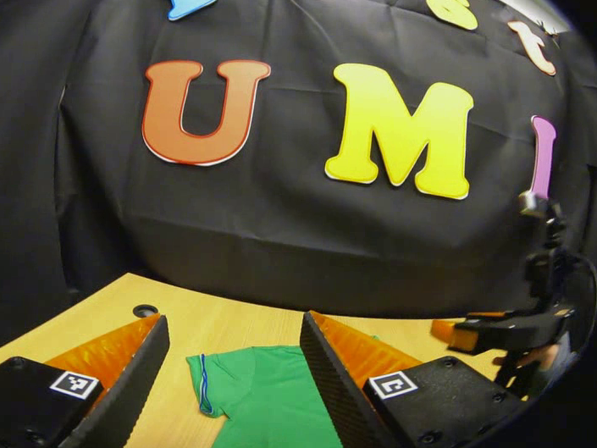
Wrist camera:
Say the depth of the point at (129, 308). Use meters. Roughly 0.442 m.
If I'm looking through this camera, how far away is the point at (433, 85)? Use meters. 0.521 m.
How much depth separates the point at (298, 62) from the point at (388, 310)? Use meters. 0.106 m behind.
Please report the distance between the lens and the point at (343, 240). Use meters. Roughly 0.575 m.
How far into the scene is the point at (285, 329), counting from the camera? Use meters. Roughly 0.532 m.
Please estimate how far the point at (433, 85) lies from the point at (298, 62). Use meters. That's roughly 0.336 m.
